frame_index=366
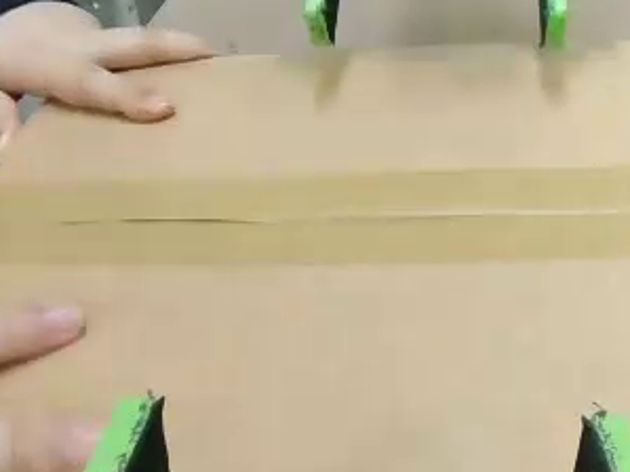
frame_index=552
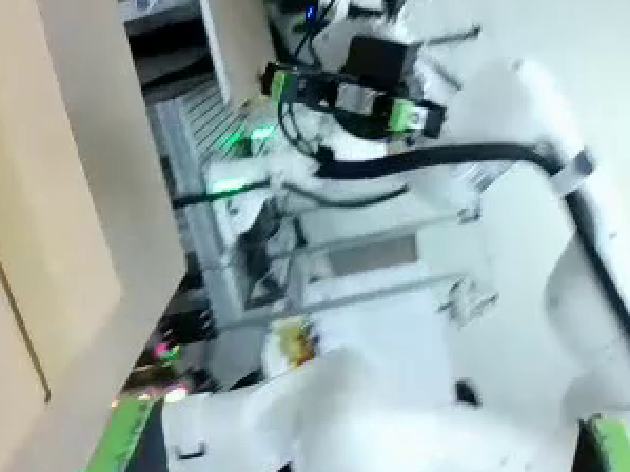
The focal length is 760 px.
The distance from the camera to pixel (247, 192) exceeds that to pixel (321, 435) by 117.0 cm.
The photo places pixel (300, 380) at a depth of 87.2 cm.
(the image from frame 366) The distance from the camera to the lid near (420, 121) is 28.7 cm.
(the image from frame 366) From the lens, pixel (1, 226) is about 27.8 cm away.
